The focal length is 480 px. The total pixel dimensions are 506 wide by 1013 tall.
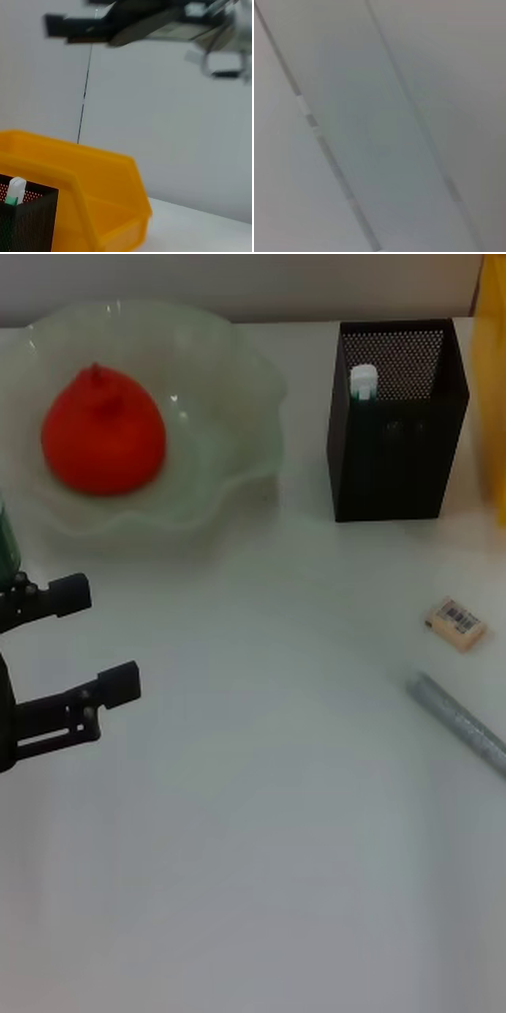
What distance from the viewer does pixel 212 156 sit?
2.919 feet

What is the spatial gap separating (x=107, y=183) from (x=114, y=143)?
0.339 m

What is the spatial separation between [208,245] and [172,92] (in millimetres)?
307

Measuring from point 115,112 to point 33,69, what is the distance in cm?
22.4

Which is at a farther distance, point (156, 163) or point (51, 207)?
point (156, 163)

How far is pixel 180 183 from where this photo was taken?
2.983 feet

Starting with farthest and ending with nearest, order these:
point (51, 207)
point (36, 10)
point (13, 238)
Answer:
point (36, 10)
point (51, 207)
point (13, 238)

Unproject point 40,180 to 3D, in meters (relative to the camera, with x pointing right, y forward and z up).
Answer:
(-0.087, 0.490, -0.056)

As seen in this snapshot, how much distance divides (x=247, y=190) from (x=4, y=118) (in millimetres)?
443

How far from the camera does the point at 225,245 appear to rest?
71.2 cm

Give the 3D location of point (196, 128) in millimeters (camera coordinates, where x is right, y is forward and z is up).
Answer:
(128, 894, -4)

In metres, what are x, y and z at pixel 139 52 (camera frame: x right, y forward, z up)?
(0.026, 0.915, 0.139)

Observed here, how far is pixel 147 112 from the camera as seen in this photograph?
3.012 ft

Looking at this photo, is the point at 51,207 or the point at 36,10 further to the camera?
the point at 36,10

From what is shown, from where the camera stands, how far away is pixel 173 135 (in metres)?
0.907

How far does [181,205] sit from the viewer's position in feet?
2.975

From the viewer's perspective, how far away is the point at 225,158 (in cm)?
88.4

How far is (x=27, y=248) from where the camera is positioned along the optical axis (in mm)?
409

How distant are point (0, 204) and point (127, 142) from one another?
56.0cm

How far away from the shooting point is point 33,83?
77.2cm

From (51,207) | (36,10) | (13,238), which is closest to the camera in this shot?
(13,238)

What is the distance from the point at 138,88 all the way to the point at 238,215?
0.948 ft
